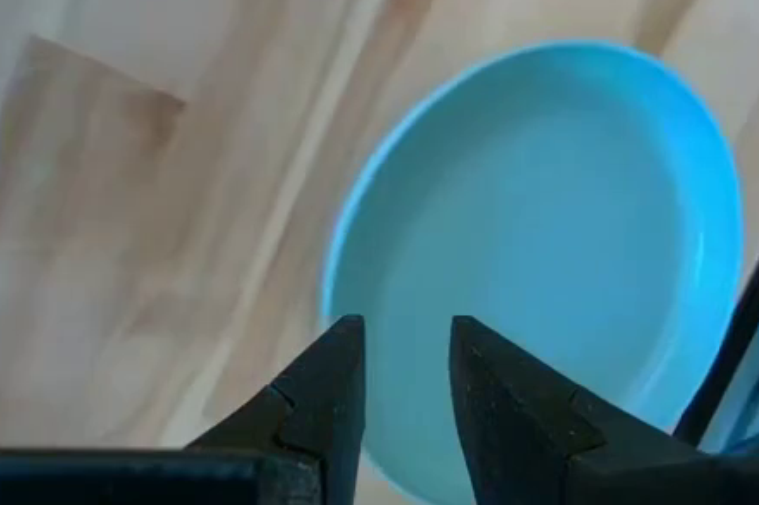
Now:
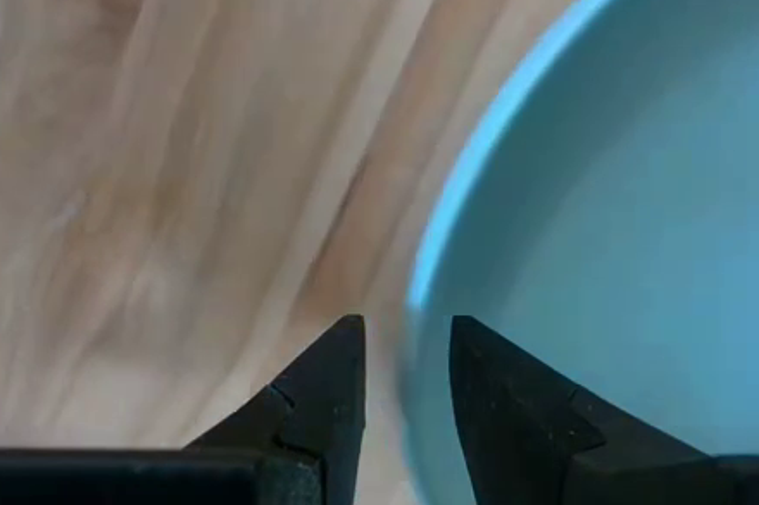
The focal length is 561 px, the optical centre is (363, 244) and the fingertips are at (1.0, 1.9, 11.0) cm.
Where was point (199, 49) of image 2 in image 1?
[205, 149]
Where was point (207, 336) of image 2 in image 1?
[204, 315]
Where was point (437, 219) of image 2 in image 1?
[337, 231]
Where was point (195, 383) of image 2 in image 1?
[196, 347]
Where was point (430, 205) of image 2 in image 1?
[332, 226]
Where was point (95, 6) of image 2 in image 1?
[150, 129]
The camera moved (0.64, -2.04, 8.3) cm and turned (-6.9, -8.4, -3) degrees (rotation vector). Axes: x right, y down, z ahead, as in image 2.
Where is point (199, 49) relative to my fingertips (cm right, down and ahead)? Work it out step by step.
Match in image 1: (205, 149)
Lens distortion: small
Corrected for the turn = (205, 149) rotated by (6.9, 8.4, 3) degrees = (295, 75)
Shift in x = 295 - 199 = 96 px
Pixels from centre = 295 - 363 = -68 px
Depth = (focal length × move right - pixels from centre × move ahead) / shift = (561 × 0.64 - (-68) × 8.3) / 96 = (359.04 - (-564.4)) / 96 = 923.44 / 96 = 9.6 cm
Right of the camera = (x - centre x) × depth / focal length = (199 - 363) × 9.6 / 561 = -2.8 cm
Down from the camera = (y - centre y) × depth / focal length = (49 - 244) × 9.6 / 561 = -3.3 cm
Offset = (right, down, depth) - fingertips = (-2.8, -3.3, 9.6) - (1.0, 1.9, 11.0) = (-3.8, -5.2, -1.4) cm
Would closing now pinch that exact spot? no
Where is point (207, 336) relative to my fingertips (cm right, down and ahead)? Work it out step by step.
Match in image 1: (204, 315)
Lens distortion: small
Corrected for the turn = (204, 315) rotated by (6.9, 8.4, 3) degrees = (289, 240)
Shift in y = 240 - 336 = -96 px
Pixels from centre = 240 - 244 = -4 px
Depth = (focal length × move down - pixels from centre × move ahead) / shift = (561 × (-2.04) - (-4) × 8.3) / (-96) = (-1144.44 - (-33.2)) / (-96) = -1111.24 / (-96) = 11.6 cm
Right of the camera = (x - centre x) × depth / focal length = (207 - 363) × 11.6 / 561 = -3.2 cm
Down from the camera = (y - centre y) × depth / focal length = (336 - 244) × 11.6 / 561 = 1.9 cm
Offset = (right, down, depth) - fingertips = (-3.2, 1.9, 11.6) - (1.0, 1.9, 11.0) = (-4.2, 0.0, 0.6) cm
Would closing now pinch that exact spot? maybe
